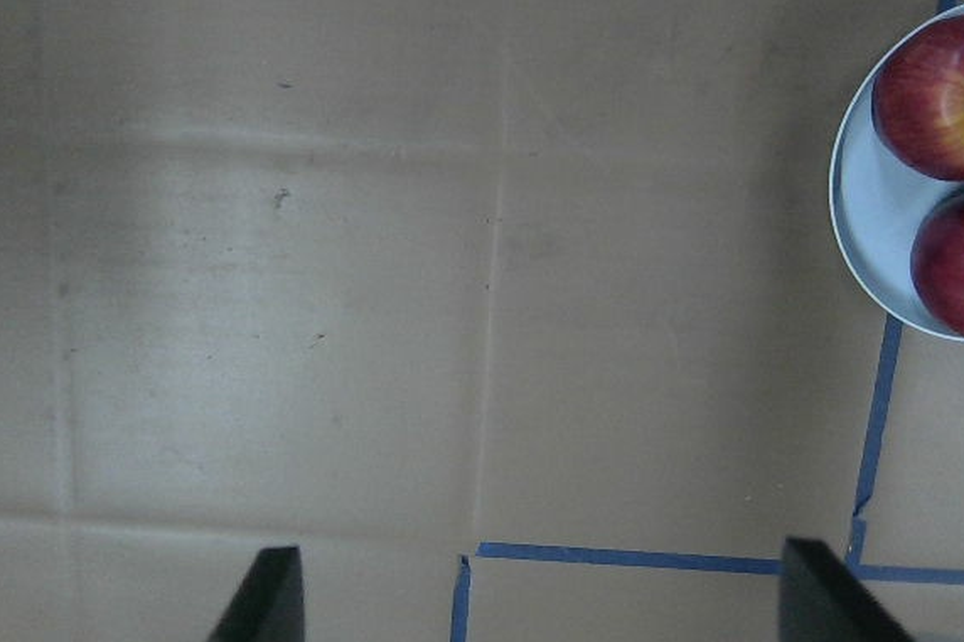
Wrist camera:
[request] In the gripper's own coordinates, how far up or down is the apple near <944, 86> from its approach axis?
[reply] up: 0.125m
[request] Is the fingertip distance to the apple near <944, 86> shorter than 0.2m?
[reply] no
